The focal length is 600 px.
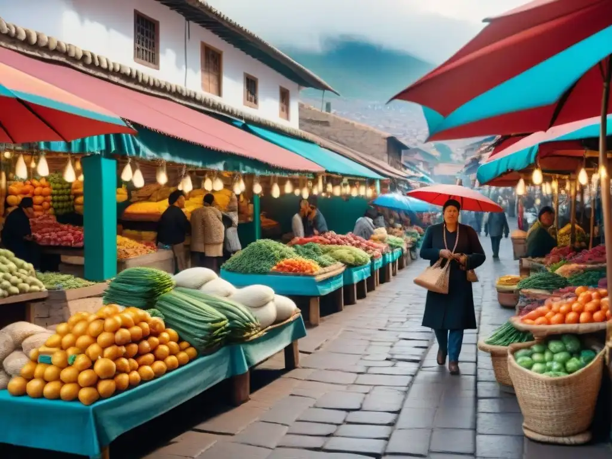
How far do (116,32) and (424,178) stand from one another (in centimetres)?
3177

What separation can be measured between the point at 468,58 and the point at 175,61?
10.7m

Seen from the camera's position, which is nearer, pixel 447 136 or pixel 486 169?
pixel 447 136

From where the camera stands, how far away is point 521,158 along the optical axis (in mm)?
6840

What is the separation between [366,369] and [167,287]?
8.58ft

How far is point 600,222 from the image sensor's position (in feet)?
41.5

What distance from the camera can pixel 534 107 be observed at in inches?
136

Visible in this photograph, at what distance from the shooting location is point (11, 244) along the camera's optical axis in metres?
9.79

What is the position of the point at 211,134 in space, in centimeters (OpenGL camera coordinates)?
(-154, 155, -979)

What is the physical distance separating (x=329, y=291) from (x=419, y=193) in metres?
2.96

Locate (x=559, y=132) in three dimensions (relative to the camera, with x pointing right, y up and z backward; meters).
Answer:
(2.53, 0.97, -6.02)

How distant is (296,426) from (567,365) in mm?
2173

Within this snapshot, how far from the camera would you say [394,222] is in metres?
22.6

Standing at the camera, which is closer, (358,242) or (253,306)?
(253,306)

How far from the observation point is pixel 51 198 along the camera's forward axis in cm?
1155

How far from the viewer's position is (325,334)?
339 inches

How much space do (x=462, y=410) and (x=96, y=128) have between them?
384 centimetres

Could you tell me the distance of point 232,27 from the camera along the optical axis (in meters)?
13.8

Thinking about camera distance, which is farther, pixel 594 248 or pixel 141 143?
pixel 594 248

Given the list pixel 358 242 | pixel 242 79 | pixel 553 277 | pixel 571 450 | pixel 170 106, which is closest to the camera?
pixel 571 450

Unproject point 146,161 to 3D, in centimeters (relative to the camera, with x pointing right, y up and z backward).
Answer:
(-286, 122, -1080)

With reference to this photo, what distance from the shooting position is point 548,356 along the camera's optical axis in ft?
15.3

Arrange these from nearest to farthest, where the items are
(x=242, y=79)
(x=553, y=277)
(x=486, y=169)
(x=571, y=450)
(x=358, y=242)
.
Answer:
(x=571, y=450)
(x=553, y=277)
(x=486, y=169)
(x=358, y=242)
(x=242, y=79)
